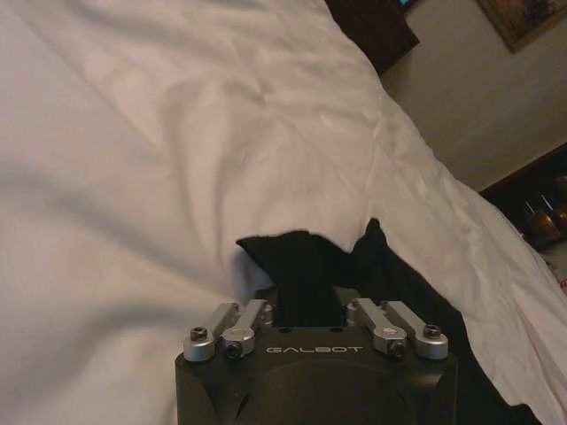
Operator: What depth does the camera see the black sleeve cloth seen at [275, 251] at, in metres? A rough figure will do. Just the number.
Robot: 0.22
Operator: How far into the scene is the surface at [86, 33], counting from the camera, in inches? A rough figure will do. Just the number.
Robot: 9
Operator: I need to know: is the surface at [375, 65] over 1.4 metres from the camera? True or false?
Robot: true
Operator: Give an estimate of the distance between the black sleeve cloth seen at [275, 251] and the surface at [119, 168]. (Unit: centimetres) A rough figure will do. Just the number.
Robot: 10
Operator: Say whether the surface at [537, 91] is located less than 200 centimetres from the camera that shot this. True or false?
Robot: false
